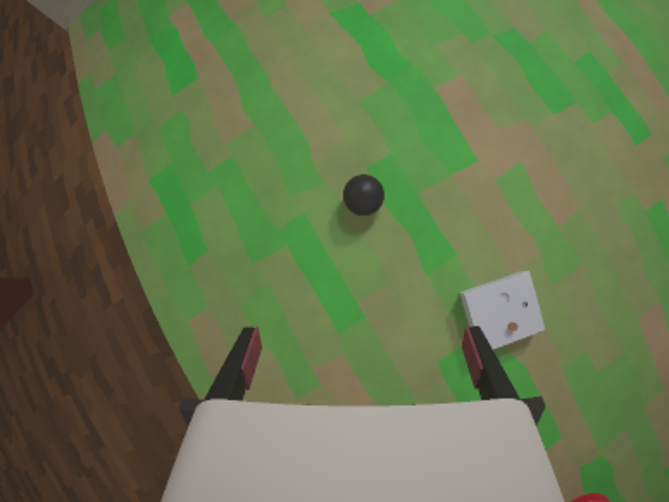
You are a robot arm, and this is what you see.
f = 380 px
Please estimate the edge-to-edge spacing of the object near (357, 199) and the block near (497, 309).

112 millimetres

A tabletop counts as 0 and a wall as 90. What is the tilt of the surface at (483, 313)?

0°

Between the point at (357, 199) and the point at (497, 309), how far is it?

165 millimetres

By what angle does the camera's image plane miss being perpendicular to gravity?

10°

